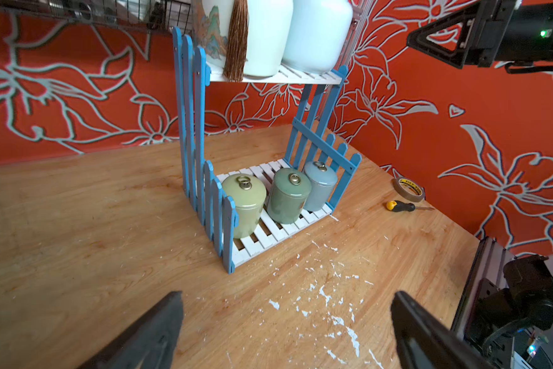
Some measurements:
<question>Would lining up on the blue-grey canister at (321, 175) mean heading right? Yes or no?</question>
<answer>Yes.</answer>
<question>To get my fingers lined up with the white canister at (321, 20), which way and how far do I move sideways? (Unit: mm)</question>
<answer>Right by 54 millimetres.</answer>
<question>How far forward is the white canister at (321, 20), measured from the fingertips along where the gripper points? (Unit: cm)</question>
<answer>30.9 centimetres.</answer>
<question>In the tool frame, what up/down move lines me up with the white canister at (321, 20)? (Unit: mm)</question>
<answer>Up by 146 millimetres.</answer>
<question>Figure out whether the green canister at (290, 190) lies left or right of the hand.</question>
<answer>Right.</answer>
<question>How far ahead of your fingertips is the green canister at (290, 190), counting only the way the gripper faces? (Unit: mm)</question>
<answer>290 millimetres.</answer>
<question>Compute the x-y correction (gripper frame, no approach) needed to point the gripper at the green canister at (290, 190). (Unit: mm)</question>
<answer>Right by 12 millimetres; down by 109 millimetres.</answer>
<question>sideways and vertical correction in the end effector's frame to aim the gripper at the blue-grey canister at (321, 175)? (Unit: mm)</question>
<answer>Right by 81 millimetres; down by 107 millimetres.</answer>
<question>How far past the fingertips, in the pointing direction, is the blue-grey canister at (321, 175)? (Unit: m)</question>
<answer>0.351 metres.</answer>
